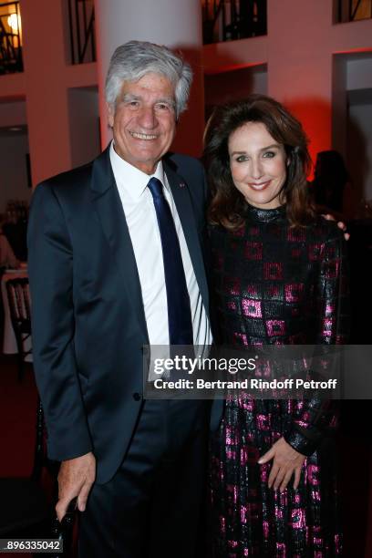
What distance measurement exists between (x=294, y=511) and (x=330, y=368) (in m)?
0.46

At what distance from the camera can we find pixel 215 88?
25.6ft

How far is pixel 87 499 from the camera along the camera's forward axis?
171 cm

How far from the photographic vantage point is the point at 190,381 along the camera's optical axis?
177cm

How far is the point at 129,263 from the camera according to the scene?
1.61m

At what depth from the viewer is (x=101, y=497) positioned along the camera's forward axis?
1749 mm

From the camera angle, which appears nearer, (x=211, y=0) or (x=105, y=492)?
(x=105, y=492)

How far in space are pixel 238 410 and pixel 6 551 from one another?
0.95m

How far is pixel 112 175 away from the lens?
1.69 meters

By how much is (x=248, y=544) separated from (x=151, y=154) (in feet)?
4.09

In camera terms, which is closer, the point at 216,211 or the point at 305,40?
the point at 216,211

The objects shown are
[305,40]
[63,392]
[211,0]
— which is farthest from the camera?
[211,0]

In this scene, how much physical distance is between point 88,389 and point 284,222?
0.79 metres

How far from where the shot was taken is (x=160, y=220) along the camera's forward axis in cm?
171

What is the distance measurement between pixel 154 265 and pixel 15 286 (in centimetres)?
380

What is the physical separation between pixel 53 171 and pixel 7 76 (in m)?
1.59

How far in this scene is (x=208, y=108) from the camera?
852 cm

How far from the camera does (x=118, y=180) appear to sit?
1.71 metres

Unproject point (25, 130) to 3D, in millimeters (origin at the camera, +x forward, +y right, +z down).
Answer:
(10961, -3128, -2880)

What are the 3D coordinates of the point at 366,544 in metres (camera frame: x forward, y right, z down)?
(2.68, 0.86, 1.26)

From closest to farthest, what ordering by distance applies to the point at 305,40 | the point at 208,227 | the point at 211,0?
the point at 208,227
the point at 305,40
the point at 211,0

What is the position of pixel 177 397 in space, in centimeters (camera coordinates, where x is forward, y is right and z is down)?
(174, -3, 36)
